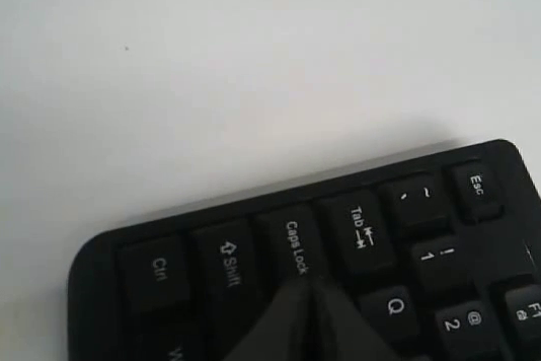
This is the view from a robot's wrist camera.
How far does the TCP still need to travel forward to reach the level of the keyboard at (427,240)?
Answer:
0.029 meters.
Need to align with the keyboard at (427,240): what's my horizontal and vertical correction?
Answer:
Approximately 0.034 meters right and 0.013 meters up.
